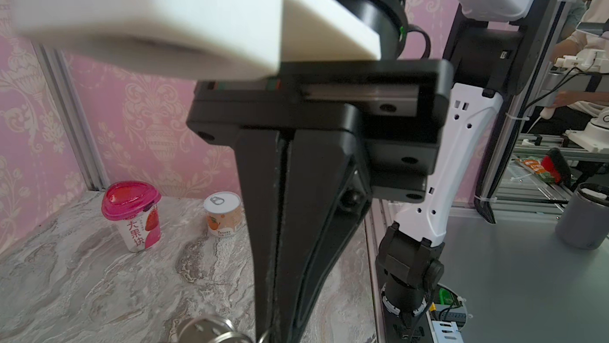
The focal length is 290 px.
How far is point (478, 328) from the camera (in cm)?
46.7
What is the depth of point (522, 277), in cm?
55.5
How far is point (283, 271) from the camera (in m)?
0.103
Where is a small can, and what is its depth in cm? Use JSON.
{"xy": [222, 205], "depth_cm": 61.2}
